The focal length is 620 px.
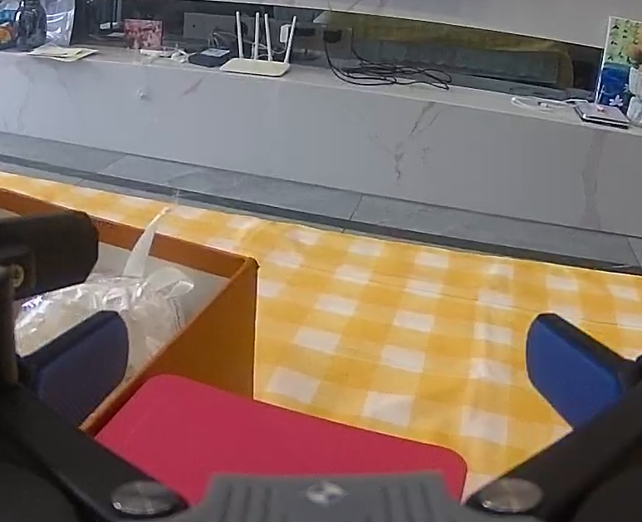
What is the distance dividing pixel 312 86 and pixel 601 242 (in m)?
0.905

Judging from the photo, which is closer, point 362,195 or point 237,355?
point 237,355

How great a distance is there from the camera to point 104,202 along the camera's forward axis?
0.628 m

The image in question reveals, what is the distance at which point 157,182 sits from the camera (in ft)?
5.706

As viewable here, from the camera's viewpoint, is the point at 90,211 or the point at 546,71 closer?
the point at 90,211

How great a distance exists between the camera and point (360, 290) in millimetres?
509

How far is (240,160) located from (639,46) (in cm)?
123.7

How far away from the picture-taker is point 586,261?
1.477 metres

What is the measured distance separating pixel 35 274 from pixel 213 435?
0.093 metres

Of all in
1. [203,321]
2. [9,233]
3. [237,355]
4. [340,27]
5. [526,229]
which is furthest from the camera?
[340,27]

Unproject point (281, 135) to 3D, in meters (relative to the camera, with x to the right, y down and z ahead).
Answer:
(-0.113, -0.357, 1.763)

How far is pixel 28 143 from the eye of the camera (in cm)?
195.1

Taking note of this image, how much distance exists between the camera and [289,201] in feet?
5.507

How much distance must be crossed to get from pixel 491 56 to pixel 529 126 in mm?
327

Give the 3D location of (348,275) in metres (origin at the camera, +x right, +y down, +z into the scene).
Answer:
(0.023, 0.012, 0.527)

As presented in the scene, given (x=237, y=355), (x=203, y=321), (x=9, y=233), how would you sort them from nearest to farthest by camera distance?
(x=9, y=233)
(x=203, y=321)
(x=237, y=355)

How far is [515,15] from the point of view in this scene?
167.9cm

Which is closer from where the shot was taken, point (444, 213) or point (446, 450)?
point (446, 450)

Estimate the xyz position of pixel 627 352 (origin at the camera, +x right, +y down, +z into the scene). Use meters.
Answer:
(0.233, 0.076, 0.436)

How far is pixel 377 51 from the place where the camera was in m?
1.847

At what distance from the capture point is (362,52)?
1858 millimetres

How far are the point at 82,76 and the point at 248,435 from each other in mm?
1932

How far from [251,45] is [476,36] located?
2.325 feet
